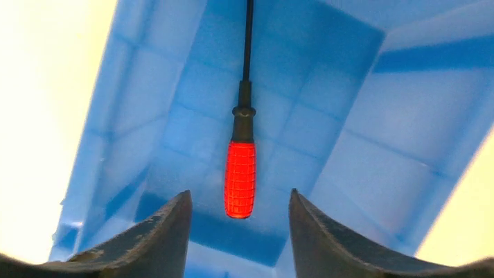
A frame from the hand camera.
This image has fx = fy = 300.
* **screwdriver position in the image:** (240,177)
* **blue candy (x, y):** No blue candy visible.
